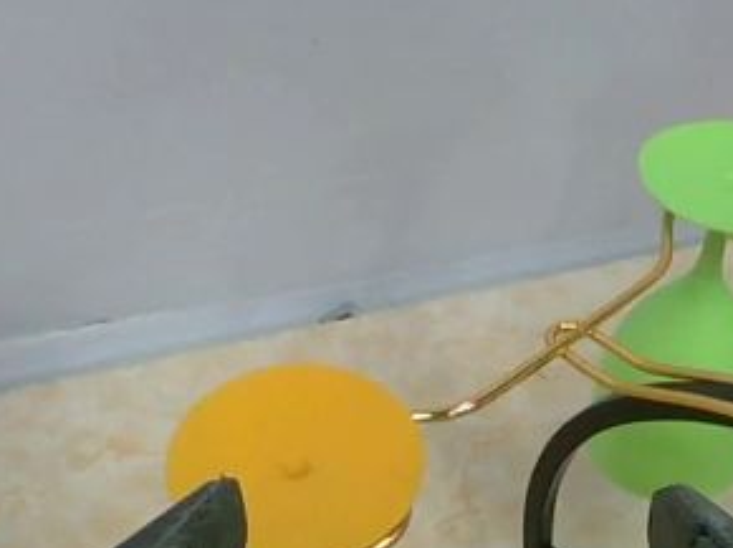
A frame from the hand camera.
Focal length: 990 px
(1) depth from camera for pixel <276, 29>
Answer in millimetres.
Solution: The range from the camera to pixel <276, 29> is 557 mm.
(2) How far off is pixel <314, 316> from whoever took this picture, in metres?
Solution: The z-distance from the camera to pixel <314, 316> is 0.685 m.
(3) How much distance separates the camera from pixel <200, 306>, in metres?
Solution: Pixel <200, 306> lies at roughly 0.675 m from the camera.
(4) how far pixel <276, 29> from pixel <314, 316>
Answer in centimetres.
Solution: The vector from pixel <276, 29> to pixel <314, 316> has a length of 20.6 cm.
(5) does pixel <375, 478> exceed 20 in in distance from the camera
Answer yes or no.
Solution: No
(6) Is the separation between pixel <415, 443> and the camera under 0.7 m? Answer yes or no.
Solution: Yes
